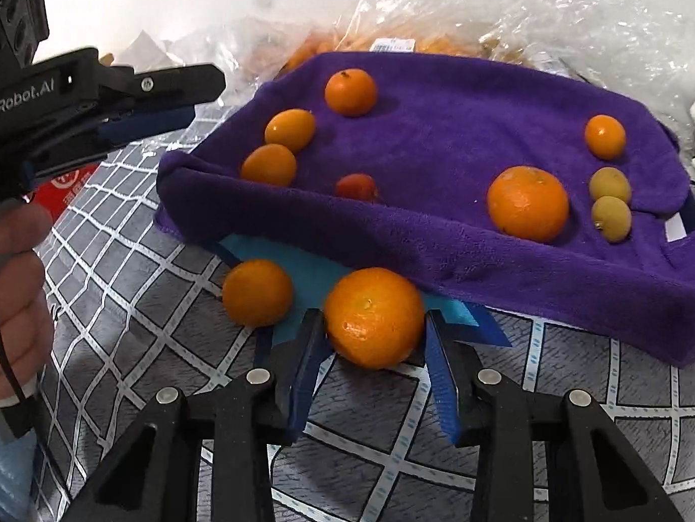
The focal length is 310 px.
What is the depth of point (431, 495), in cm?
8.2
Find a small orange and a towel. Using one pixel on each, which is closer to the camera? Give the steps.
Small orange: pixel (374, 308), depth: about 10.7 cm
Towel: pixel (449, 122), depth: about 22.2 cm
Depths: 10.7 < 22.2
Answer: small orange
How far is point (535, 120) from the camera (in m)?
0.218
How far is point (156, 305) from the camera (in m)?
0.146
